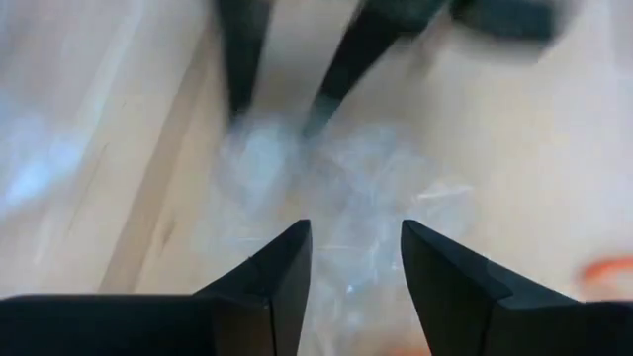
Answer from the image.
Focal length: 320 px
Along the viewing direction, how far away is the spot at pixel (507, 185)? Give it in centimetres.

about 18.1 cm

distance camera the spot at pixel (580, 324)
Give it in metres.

about 0.036 m

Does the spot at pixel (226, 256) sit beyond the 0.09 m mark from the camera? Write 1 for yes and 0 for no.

1

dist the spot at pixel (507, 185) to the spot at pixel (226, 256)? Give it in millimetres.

about 157 mm

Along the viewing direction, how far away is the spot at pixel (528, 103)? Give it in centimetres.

about 19.9 cm

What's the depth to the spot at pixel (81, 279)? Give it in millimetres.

about 139 mm

